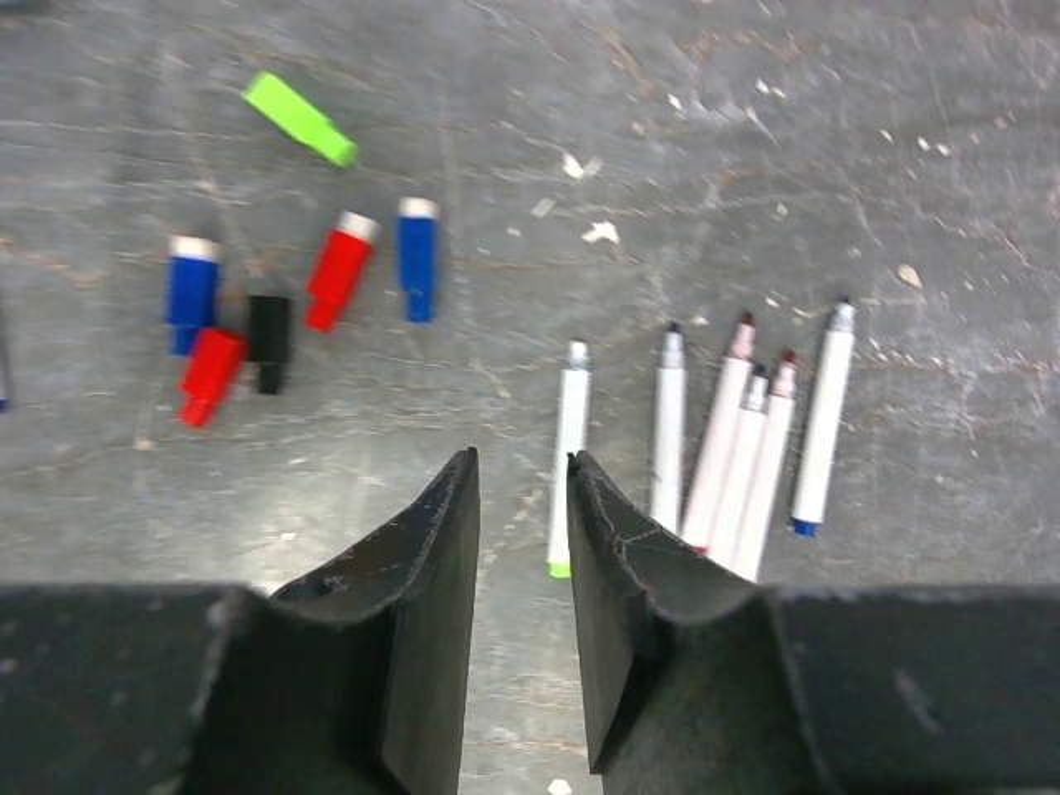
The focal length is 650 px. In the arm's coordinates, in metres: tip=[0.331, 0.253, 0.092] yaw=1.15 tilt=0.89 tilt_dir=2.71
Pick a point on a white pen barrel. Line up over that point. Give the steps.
White pen barrel: at (825, 413)
Where the gripper would land: (521, 446)
Gap right in the image ≈ 0.107 m
Gap up in the image ≈ 0.012 m
Image right, in the arm's axes = (cos(yaw), sin(yaw)) = (cos(1.15), sin(1.15)) = (0.408, 0.913)
Image up, in the arm's axes = (-sin(yaw), cos(yaw)) = (-0.913, 0.408)
Move = gap right * image right + gap up * image up = 0.107 * (0.408, 0.913) + 0.012 * (-0.913, 0.408) = (0.033, 0.103) m
Target = tip + move = (0.331, 0.253) + (0.033, 0.103) = (0.364, 0.356) m
Length of the move = sqrt(0.033^2 + 0.103^2) = 0.108 m
Lined up before moving (within 0.02 m)? 0.108 >= 0.02, so no
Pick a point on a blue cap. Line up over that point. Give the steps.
Blue cap: at (804, 529)
Where the gripper would land: (521, 446)
Gap right in the image ≈ 0.099 m
Gap up in the image ≈ -0.028 m
Image right, in the arm's axes = (cos(yaw), sin(yaw)) = (cos(1.15), sin(1.15)) = (0.408, 0.913)
Image up, in the arm's axes = (-sin(yaw), cos(yaw)) = (-0.913, 0.408)
Move = gap right * image right + gap up * image up = 0.099 * (0.408, 0.913) + (-0.028) * (-0.913, 0.408) = (0.066, 0.079) m
Target = tip + move = (0.331, 0.253) + (0.066, 0.079) = (0.397, 0.332) m
Length of the move = sqrt(0.066^2 + 0.079^2) = 0.103 m
Lined up before moving (within 0.02 m)? 0.103 >= 0.02, so no
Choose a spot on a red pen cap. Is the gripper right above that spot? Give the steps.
Red pen cap: at (343, 257)
Where the gripper would land: (521, 446)
Gap right in the image ≈ -0.058 m
Gap up in the image ≈ 0.064 m
Image right, in the arm's axes = (cos(yaw), sin(yaw)) = (cos(1.15), sin(1.15)) = (0.408, 0.913)
Image up, in the arm's axes = (-sin(yaw), cos(yaw)) = (-0.913, 0.408)
Move = gap right * image right + gap up * image up = -0.058 * (0.408, 0.913) + 0.064 * (-0.913, 0.408) = (-0.082, -0.027) m
Target = tip + move = (0.331, 0.253) + (-0.082, -0.027) = (0.249, 0.226) m
Length of the move = sqrt((-0.082)^2 + (-0.027)^2) = 0.086 m
Lined up (within 0.02 m)? 0.086 >= 0.02, so no
